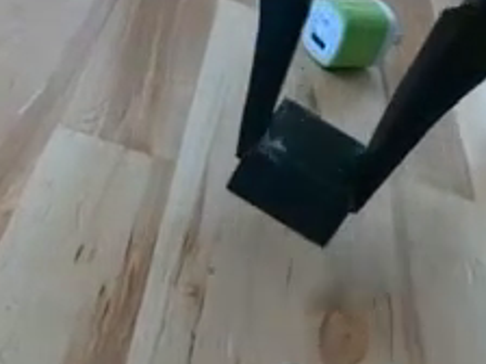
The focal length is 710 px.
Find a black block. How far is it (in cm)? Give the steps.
Location: (296, 172)
Endpoints: (258, 144), (352, 202)
Size in pixels = √((352 − 258)² + (202 − 144)²) = 110 px
Physical size ≈ 3.2 cm
Distance from the camera = focal length × physical size / size in pixels = 710 × 3.2 / 110 = 20.7 cm
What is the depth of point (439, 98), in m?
0.208
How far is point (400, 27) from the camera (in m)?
0.415
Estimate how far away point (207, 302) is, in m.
0.220
